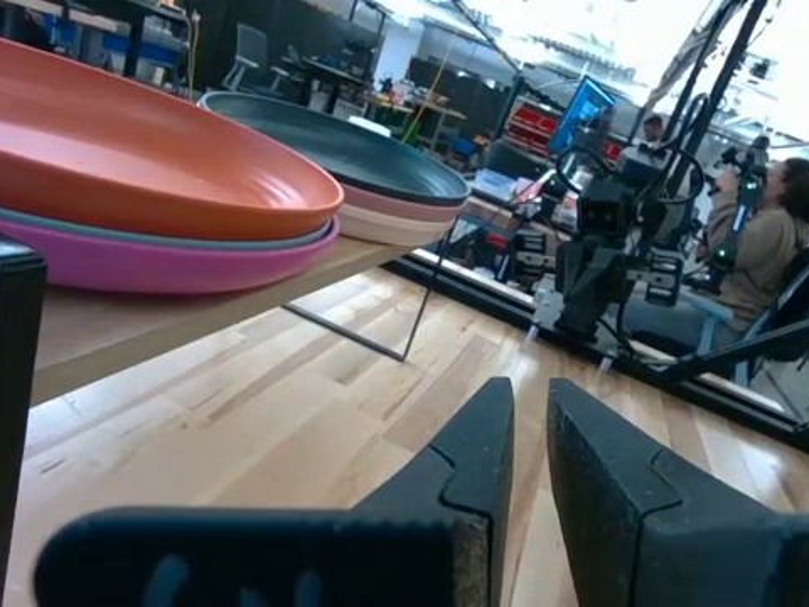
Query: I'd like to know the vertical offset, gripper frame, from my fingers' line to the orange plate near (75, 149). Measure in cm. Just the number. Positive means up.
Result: 3.8
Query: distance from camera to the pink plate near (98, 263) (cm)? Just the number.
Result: 16.6
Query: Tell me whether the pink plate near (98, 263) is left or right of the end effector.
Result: left
